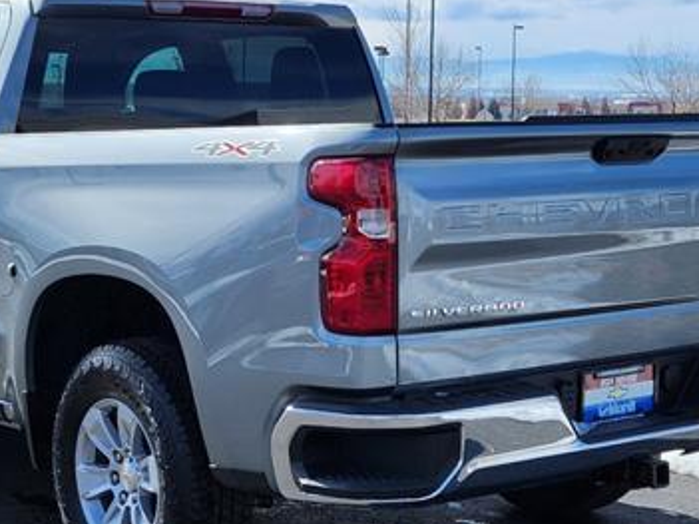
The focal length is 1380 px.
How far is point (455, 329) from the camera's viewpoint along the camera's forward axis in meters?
3.95

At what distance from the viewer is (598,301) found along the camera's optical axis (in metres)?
4.32

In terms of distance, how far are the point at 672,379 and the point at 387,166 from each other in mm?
1438

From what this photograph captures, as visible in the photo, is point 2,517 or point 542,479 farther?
point 2,517

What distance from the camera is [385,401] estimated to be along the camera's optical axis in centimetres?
385

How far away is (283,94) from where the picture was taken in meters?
5.88

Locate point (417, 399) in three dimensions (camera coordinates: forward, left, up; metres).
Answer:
(3.88, -0.19, -0.38)

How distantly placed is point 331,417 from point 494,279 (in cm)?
65

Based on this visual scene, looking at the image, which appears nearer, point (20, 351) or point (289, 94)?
point (20, 351)

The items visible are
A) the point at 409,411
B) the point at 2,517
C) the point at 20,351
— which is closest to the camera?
the point at 409,411

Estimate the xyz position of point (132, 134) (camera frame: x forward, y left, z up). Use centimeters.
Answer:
(450, 71, 42)

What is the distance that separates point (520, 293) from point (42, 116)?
215cm

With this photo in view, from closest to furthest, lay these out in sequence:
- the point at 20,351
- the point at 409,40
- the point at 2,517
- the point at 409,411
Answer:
the point at 409,411 < the point at 20,351 < the point at 2,517 < the point at 409,40

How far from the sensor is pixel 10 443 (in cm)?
722

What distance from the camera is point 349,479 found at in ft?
12.7

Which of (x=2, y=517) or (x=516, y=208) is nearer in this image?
(x=516, y=208)

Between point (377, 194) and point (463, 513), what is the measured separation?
8.50 feet

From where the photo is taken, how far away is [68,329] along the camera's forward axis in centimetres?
502

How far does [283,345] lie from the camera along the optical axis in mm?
3929

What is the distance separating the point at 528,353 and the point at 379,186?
0.73 meters

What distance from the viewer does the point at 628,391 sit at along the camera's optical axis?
444 cm

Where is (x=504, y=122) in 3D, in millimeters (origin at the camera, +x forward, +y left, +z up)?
(4084, -454, 409)

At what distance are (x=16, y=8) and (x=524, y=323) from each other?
2490mm
